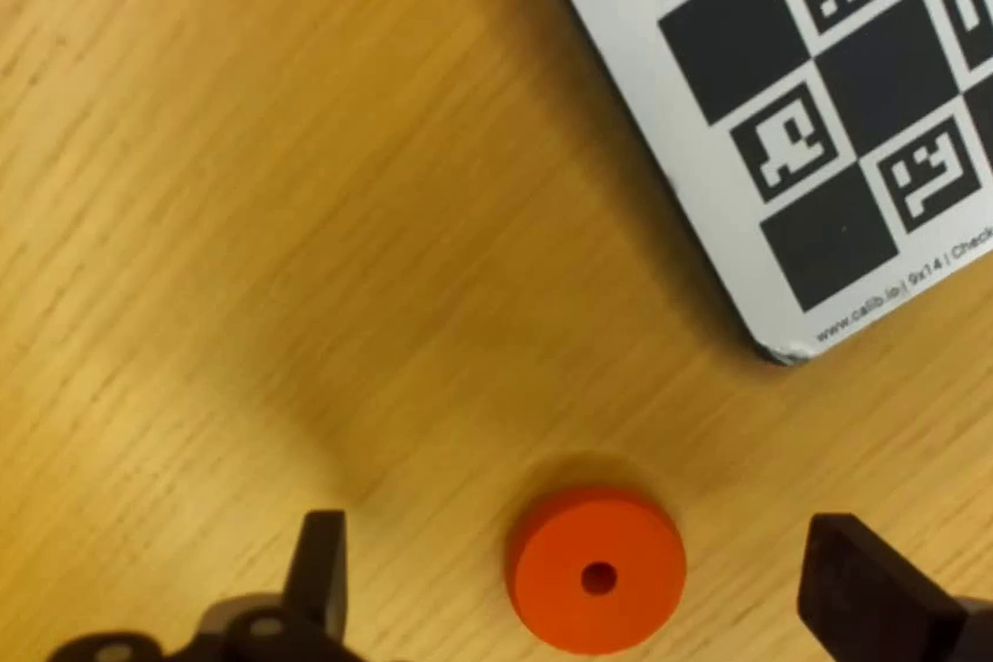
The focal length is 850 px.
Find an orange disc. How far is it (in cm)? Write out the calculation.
Location: (596, 561)
Edge pixels: (508, 571), (685, 571)
Size in pixels = 685 - 508 = 177 px
True size ≈ 3.5 cm
Depth = focal length · true size / size in pixels = 850 · 3.5 / 177 = 16.8 cm
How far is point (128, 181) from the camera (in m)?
0.16
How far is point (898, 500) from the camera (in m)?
0.18
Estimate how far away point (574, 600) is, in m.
0.17
